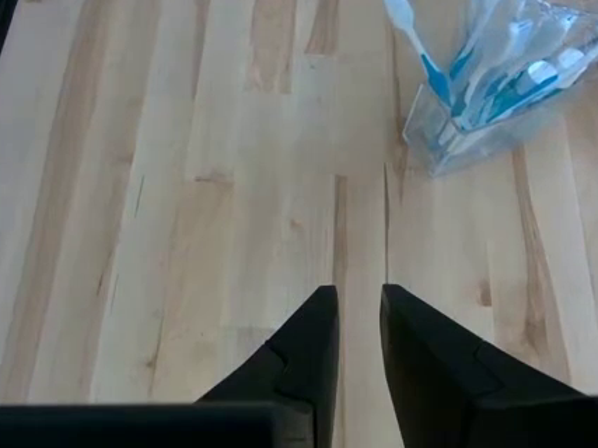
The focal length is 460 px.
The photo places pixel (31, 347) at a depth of 35.0cm.
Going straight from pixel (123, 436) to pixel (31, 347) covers 37.4cm.
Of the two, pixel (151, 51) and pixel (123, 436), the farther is pixel (151, 51).
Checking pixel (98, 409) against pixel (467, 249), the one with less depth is pixel (98, 409).
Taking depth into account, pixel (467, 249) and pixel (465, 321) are 6.0cm apart.
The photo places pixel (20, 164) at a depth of 40.1cm.
